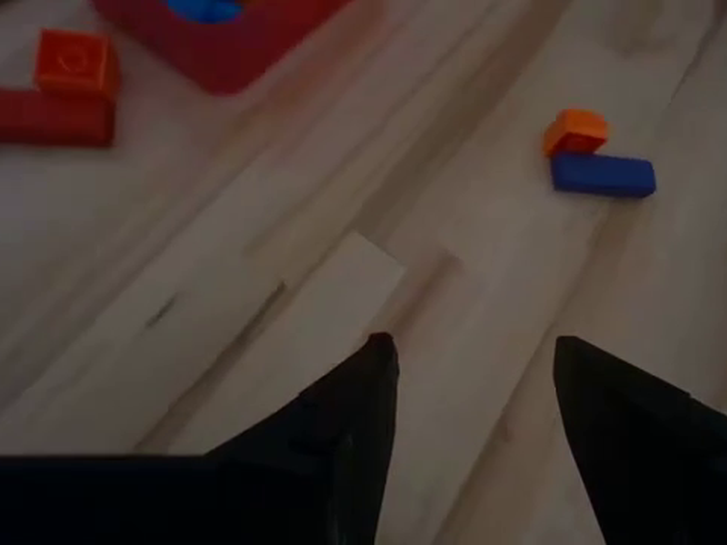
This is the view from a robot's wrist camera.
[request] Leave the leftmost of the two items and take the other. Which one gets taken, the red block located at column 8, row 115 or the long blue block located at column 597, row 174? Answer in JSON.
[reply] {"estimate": "the long blue block"}
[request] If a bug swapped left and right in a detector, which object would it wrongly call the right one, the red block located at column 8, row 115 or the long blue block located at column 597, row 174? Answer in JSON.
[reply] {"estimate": "the red block"}
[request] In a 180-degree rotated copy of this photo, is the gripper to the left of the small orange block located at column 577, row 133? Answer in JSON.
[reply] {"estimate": "no"}
